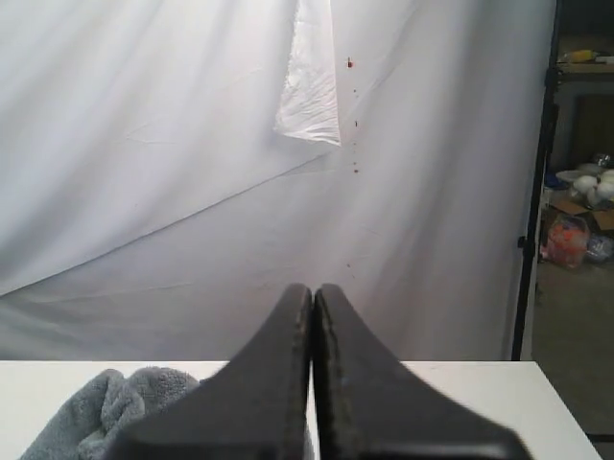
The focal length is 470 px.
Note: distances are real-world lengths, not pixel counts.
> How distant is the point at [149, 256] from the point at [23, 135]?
Around 392 millimetres.
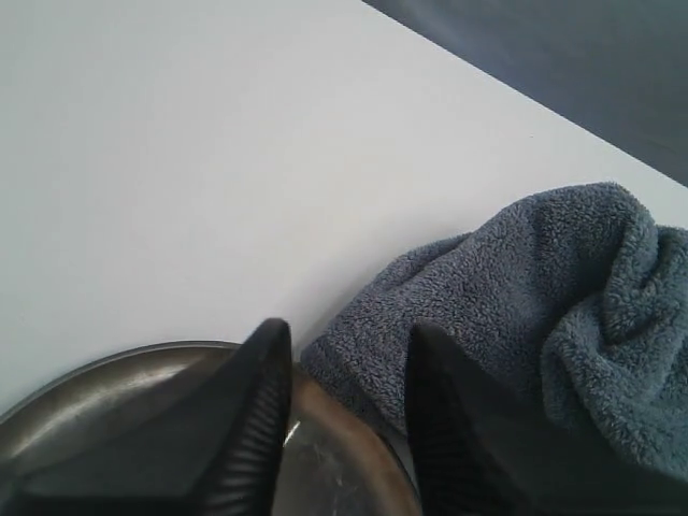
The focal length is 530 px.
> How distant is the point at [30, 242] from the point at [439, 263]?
Around 263 millimetres.
